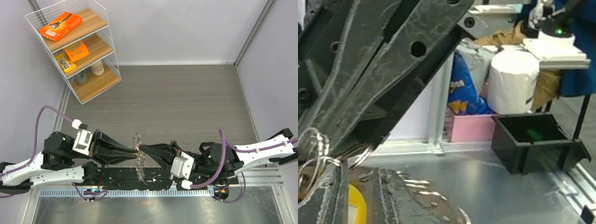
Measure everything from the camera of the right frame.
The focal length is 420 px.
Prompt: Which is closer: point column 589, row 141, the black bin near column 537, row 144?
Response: the black bin near column 537, row 144

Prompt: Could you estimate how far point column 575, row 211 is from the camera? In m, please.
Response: 0.814 metres

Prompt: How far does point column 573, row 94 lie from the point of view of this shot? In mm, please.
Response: 1544 millimetres

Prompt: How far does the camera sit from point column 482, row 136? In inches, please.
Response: 37.8 inches

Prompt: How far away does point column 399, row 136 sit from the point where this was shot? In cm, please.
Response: 93.2 centimetres

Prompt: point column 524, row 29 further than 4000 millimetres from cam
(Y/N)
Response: N

